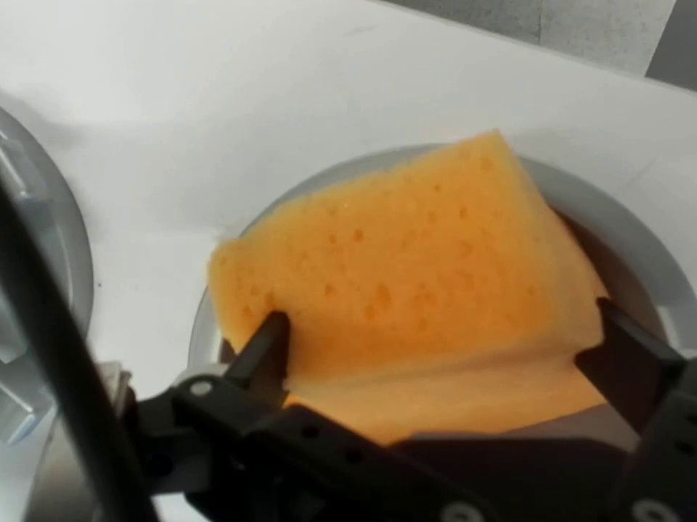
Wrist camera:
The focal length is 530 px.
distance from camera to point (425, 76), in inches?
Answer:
about 6.3 inches
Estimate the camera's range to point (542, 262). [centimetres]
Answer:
about 12.6 centimetres
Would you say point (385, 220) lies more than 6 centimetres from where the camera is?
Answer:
yep
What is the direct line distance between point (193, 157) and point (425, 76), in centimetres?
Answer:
about 7.7 centimetres
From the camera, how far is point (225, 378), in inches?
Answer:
about 4.4 inches
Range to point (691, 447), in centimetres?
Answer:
about 8.5 centimetres
